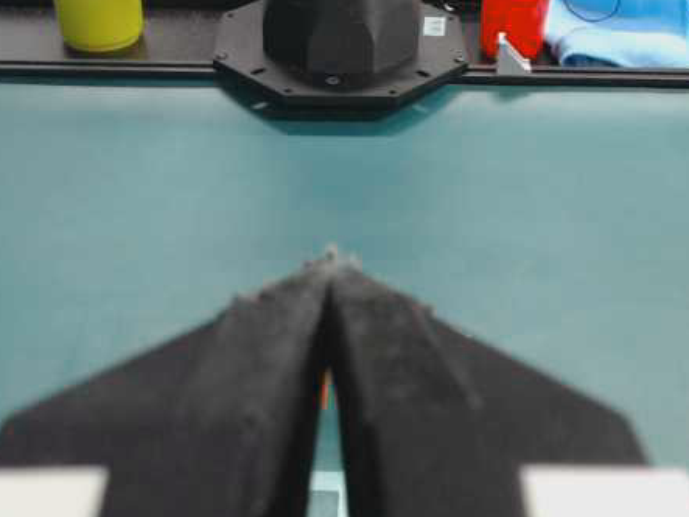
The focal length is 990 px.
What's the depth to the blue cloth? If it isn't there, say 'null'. 92.3 cm
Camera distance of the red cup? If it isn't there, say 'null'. 84.9 cm
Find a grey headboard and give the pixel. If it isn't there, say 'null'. null
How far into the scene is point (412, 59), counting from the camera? 81.4 cm
